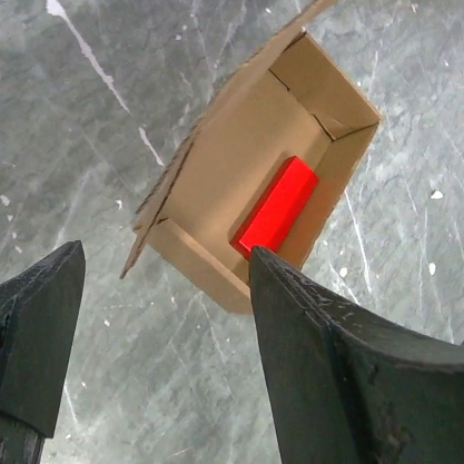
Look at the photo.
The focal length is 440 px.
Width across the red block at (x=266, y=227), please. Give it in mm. Looks like 31 millimetres.
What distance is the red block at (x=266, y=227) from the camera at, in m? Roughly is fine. Somewhere near 0.31 metres.
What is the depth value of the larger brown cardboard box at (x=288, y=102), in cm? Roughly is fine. Its depth is about 36 centimetres.
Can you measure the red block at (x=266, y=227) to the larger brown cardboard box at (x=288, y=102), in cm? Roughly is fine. approx 11 centimetres
